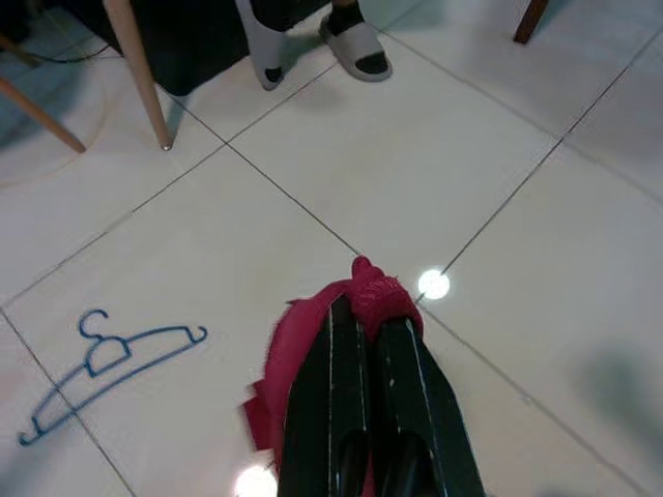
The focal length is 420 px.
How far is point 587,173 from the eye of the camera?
0.966 meters

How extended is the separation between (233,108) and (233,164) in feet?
0.573

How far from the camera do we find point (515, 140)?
1004 mm

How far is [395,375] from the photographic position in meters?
0.074

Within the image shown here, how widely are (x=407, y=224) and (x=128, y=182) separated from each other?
2.051 feet

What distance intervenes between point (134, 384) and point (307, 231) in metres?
0.434

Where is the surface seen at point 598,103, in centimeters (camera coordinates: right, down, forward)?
(66.1, -36.9, 106.1)

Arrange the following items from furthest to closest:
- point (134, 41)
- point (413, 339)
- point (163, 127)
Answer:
1. point (163, 127)
2. point (134, 41)
3. point (413, 339)

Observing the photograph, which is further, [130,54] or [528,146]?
[528,146]

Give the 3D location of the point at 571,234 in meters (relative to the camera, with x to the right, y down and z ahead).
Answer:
(0.502, -0.031, 0.900)

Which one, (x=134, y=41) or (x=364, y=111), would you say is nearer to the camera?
(x=134, y=41)

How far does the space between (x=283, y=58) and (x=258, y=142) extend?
0.297 meters

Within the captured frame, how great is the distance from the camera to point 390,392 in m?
0.072

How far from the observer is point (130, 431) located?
0.731 metres

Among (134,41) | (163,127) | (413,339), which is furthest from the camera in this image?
(163,127)

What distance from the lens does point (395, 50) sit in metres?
1.143

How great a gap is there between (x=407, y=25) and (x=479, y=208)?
0.625 metres

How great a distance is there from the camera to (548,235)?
0.898 m

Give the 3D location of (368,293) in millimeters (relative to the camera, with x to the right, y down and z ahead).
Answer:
(7, 9, 87)

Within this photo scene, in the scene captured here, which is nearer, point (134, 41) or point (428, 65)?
point (134, 41)

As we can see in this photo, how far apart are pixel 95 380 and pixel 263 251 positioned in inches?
15.26

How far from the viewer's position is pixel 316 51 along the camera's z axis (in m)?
1.149

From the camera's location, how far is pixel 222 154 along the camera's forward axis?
3.214ft
